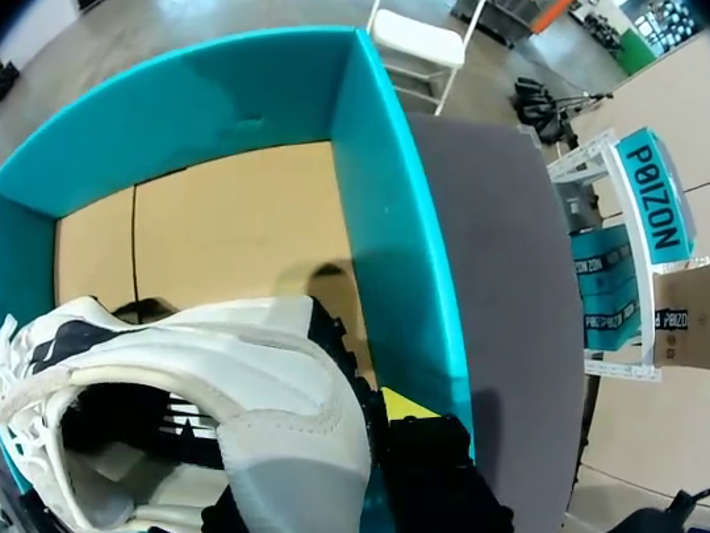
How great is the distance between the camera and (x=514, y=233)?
0.290 m

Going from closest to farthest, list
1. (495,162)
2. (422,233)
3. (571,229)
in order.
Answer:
(422,233) < (495,162) < (571,229)

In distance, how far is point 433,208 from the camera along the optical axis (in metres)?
0.113

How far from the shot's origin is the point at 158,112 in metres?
0.143

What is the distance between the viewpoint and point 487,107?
1.381 metres

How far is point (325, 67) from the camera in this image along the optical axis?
0.157 meters

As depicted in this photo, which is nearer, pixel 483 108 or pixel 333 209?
pixel 333 209

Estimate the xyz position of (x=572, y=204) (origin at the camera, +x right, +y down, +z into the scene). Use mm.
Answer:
(899, -279, 871)

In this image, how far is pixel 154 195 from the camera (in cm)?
21.5

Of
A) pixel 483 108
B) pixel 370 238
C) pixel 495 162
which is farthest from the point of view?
pixel 483 108

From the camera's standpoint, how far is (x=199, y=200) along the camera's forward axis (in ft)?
0.733

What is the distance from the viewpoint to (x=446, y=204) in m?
0.277

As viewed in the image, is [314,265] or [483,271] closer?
[314,265]

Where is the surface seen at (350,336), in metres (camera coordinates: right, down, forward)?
(-0.004, 0.059, 0.230)

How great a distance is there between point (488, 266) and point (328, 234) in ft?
0.565

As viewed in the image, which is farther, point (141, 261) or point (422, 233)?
point (141, 261)

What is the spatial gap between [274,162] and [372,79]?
0.145 metres

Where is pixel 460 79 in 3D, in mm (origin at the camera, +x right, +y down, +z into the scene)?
(663, -1212, 1386)

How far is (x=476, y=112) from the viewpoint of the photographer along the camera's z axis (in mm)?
1348

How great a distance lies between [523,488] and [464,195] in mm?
407

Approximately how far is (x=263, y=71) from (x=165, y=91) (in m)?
0.070

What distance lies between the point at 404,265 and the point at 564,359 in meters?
0.320

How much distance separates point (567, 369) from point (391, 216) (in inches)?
13.60
